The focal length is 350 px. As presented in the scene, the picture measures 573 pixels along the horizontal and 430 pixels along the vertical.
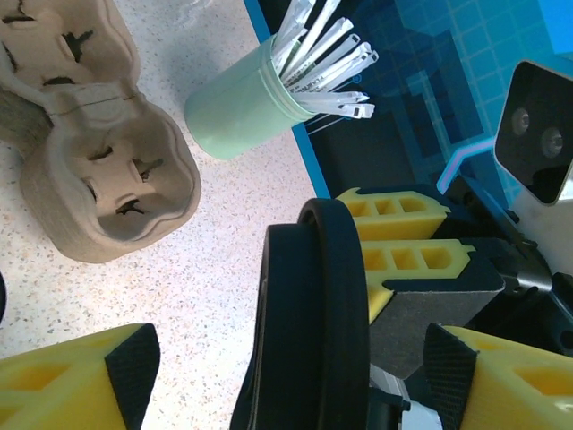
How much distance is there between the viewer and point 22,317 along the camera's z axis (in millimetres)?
277

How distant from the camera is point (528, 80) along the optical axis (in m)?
0.119

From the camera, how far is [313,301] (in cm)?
7.4

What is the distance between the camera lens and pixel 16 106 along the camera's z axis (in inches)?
8.95

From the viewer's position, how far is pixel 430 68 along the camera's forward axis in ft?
1.884

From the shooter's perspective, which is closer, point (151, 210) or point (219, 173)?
point (151, 210)

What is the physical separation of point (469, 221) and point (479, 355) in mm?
84

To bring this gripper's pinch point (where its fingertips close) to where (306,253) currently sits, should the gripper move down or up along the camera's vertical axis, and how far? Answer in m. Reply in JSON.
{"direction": "up", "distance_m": 0.025}

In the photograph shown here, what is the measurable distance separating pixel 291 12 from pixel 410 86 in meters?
0.314

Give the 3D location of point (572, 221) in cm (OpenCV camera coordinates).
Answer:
(10.5, 0.3, 12.7)

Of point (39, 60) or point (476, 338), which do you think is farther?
point (39, 60)

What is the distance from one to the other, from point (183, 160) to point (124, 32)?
0.347 feet

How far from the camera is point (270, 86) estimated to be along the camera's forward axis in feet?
1.247

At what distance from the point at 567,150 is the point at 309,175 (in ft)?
1.885

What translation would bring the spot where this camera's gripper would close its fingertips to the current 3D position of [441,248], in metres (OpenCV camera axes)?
(0.055, -0.022, 0.032)

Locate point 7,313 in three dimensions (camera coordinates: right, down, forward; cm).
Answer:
(-21.8, 7.8, 27.0)

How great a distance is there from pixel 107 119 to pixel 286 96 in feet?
0.640

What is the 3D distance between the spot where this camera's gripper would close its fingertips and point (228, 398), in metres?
0.367

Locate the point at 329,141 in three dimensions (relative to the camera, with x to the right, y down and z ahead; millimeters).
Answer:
(86, -148, 704)

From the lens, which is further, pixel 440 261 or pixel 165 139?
pixel 165 139

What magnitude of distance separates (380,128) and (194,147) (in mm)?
353

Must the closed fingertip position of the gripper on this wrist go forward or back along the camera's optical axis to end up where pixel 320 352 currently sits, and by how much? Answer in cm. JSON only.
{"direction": "back", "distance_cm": 2.3}

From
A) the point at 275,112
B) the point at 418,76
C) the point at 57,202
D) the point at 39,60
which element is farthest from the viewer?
the point at 418,76

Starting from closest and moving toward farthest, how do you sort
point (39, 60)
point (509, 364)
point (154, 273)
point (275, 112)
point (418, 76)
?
point (509, 364)
point (39, 60)
point (154, 273)
point (275, 112)
point (418, 76)

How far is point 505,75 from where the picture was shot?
523 millimetres

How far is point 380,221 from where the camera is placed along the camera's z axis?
0.139 m

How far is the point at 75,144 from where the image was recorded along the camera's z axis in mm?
242
